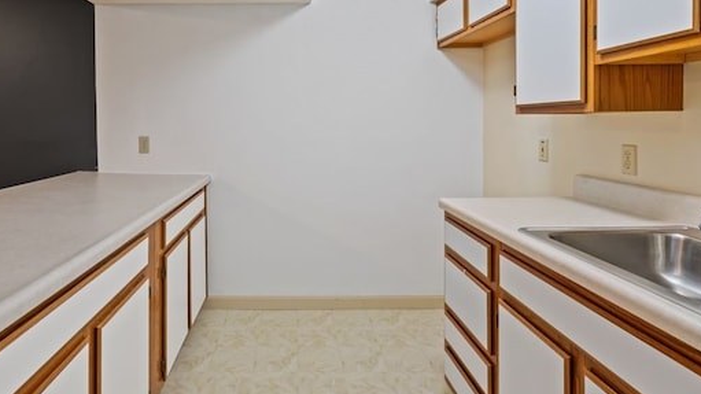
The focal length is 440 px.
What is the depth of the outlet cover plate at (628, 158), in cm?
159.7
